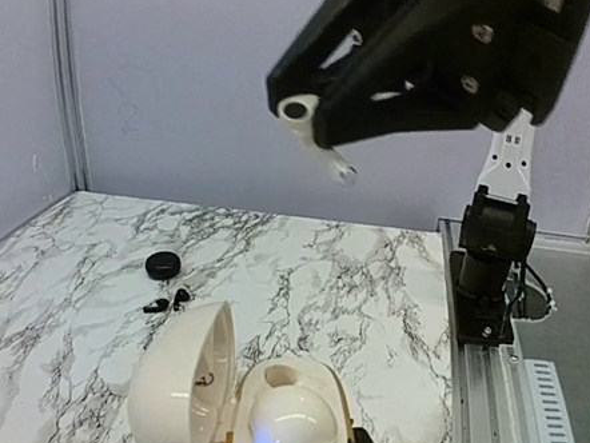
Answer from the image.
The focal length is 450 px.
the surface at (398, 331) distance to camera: 495 millimeters.
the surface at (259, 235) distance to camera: 696 millimeters.
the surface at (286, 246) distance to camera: 665 millimeters.
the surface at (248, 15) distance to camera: 680 millimeters.
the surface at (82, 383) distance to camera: 407 millimeters.
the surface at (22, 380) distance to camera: 398 millimeters.
